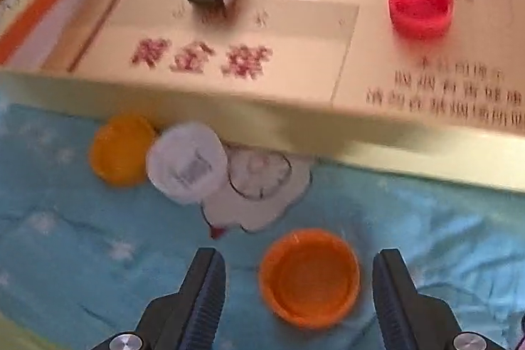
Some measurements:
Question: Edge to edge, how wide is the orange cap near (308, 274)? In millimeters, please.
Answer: 31 mm

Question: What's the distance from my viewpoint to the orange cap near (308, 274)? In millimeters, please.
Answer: 137 mm

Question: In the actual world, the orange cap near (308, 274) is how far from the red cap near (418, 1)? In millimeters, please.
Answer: 137 mm

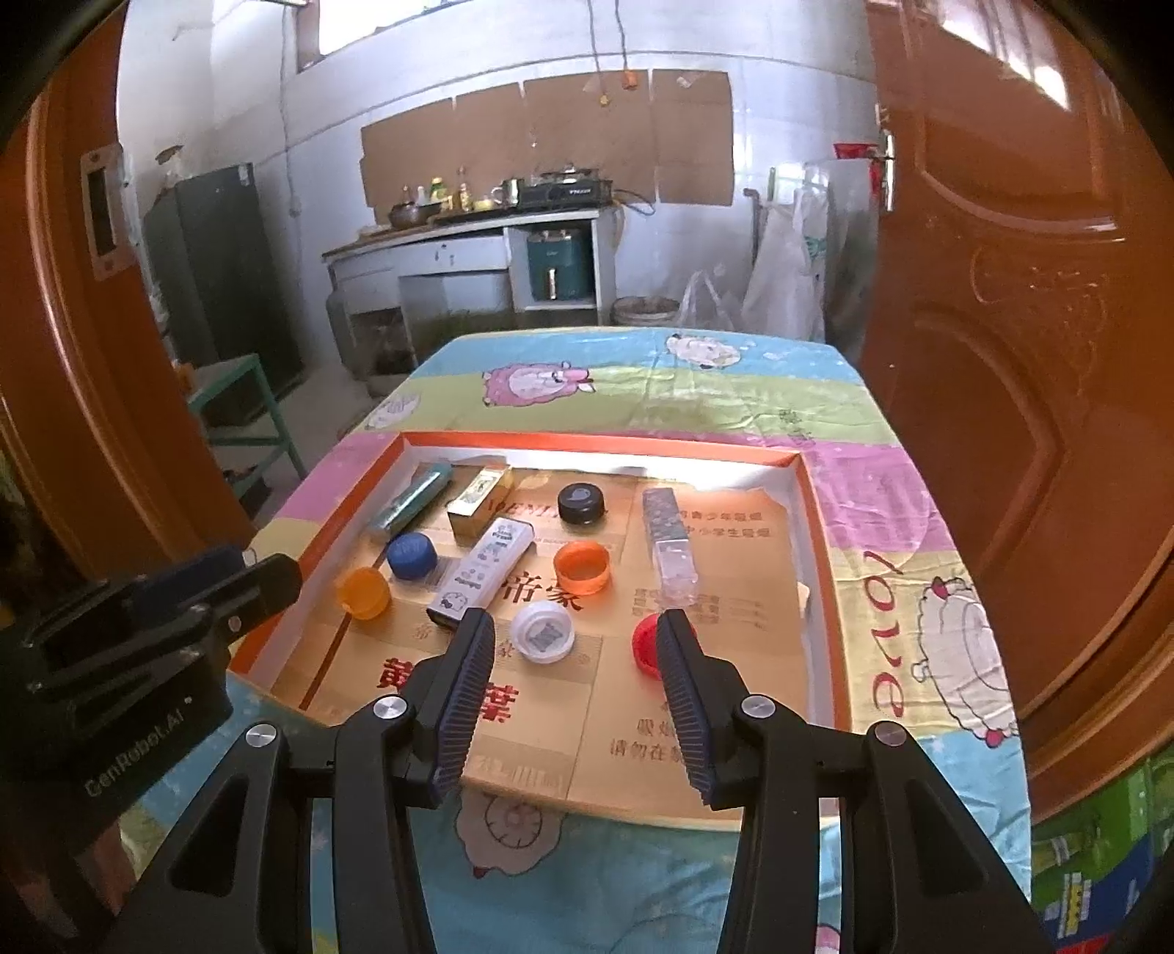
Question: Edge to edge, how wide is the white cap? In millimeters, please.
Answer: 31 mm

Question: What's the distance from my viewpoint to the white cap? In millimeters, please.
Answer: 213 mm

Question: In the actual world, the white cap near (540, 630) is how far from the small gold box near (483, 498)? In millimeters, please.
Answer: 106 mm

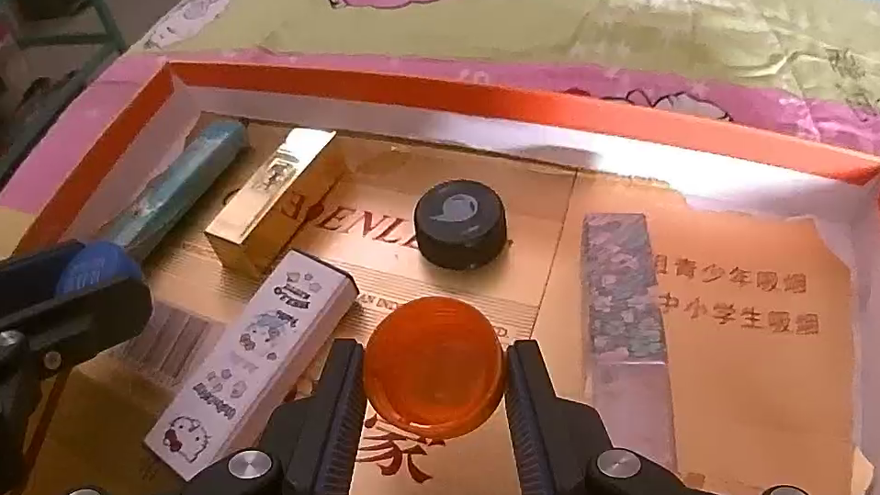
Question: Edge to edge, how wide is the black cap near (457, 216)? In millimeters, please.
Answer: 29 mm

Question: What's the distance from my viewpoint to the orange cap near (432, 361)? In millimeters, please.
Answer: 116 mm

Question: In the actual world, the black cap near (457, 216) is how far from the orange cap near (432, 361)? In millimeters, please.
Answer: 71 mm

